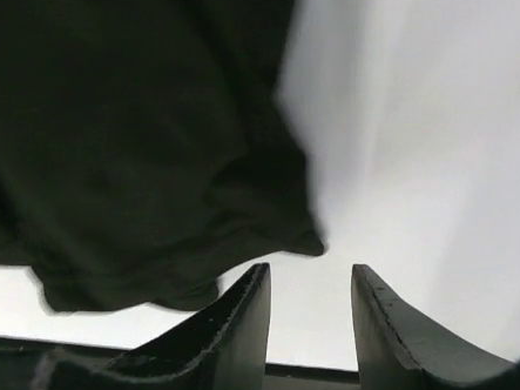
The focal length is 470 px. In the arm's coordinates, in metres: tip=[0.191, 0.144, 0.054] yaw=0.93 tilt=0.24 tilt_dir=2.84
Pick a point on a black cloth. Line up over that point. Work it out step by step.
Black cloth: at (116, 153)
Going straight down, the gripper lands at: (313, 186)
Offset right in the picture ≈ -0.069 m
Offset up in the picture ≈ 0.020 m
Picture right, in the arm's axes = (cos(yaw), sin(yaw)) = (cos(0.93), sin(0.93)) = (0.598, 0.802)
Picture up, in the arm's axes = (-sin(yaw), cos(yaw)) = (-0.802, 0.598)
Move = offset right * picture right + offset up * picture up = -0.069 * (0.598, 0.802) + 0.020 * (-0.802, 0.598) = (-0.057, -0.043) m
Target = tip + move = (0.191, 0.144) + (-0.057, -0.043) = (0.134, 0.101) m
Distance to move = sqrt((-0.057)^2 + (-0.043)^2) = 0.071 m
Lined up before the move (within 0.02 m)? 0.071 >= 0.02, so no
